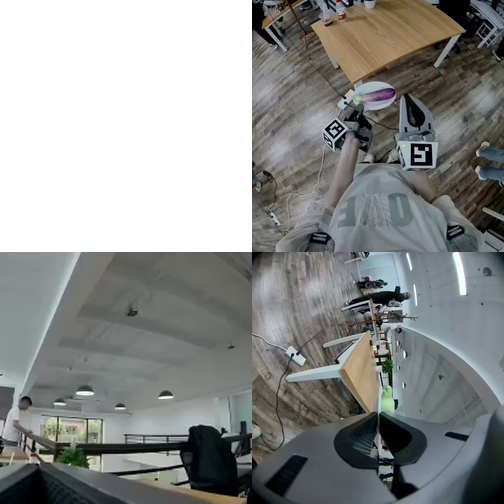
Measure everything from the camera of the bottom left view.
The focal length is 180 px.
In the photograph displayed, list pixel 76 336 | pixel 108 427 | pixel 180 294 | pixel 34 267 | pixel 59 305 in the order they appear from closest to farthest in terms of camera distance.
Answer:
pixel 59 305, pixel 34 267, pixel 180 294, pixel 76 336, pixel 108 427

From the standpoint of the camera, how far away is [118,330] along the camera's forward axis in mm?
4452

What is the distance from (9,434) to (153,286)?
3622 mm

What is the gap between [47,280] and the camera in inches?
112.02

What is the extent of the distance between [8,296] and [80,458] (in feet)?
11.32

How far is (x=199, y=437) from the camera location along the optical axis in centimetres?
183.3

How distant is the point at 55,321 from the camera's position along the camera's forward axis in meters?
1.63

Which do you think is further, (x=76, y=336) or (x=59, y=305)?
(x=76, y=336)

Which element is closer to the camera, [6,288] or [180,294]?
[6,288]

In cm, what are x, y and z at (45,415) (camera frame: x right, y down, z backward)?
(-285.5, 143.3, -638.4)

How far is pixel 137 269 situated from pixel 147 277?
0.25 m

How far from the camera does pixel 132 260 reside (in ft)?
8.73

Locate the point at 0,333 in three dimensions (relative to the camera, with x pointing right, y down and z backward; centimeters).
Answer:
(-318.5, -123.3, -401.6)

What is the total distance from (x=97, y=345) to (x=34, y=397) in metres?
3.27

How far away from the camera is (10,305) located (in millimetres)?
3171

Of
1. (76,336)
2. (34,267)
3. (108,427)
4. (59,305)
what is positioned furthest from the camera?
(108,427)

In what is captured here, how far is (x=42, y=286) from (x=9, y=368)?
3179mm

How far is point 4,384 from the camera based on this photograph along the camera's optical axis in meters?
4.69

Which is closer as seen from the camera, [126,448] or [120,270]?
[126,448]

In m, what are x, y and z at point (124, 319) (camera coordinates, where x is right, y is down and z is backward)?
(0.004, -1.246, -4.104)

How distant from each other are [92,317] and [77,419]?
442.9cm

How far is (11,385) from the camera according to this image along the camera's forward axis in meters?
4.81

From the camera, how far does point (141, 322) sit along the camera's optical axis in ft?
14.07
